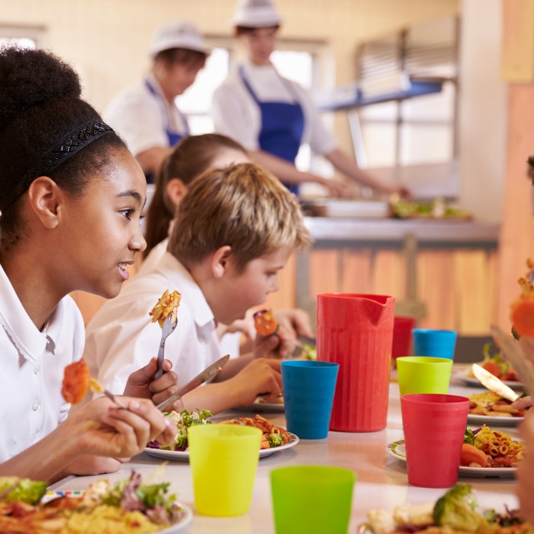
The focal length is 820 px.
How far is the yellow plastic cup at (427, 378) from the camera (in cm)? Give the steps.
Endpoints: (397, 375), (451, 375)
Physical size ≈ 10.9 cm
Size in the image = 451 - 397 = 54 px
Depth = focal length * physical size / size in the image = 820 * 10.9 / 54 = 165.5 cm
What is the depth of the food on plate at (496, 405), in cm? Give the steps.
Endpoints: (469, 407), (524, 410)
Physical size ≈ 11.6 cm
Size in the image = sqrt((524 - 469)^2 + (410 - 407)^2) = 55 px
Depth = focal length * physical size / size in the image = 820 * 11.6 / 55 = 172.9 cm
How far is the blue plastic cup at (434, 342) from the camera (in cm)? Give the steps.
Endpoints: (412, 340), (455, 345)
Physical size ≈ 11.1 cm
Size in the image = sqrt((455 - 412)^2 + (345 - 340)^2) = 43 px
Depth = focal length * physical size / size in the image = 820 * 11.1 / 43 = 211.7 cm
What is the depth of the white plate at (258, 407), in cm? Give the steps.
Endpoints: (234, 407), (284, 409)
Physical size ≈ 11.2 cm
Size in the image = sqrt((284 - 234)^2 + (409 - 407)^2) = 50 px
Depth = focal length * physical size / size in the image = 820 * 11.2 / 50 = 183.7 cm
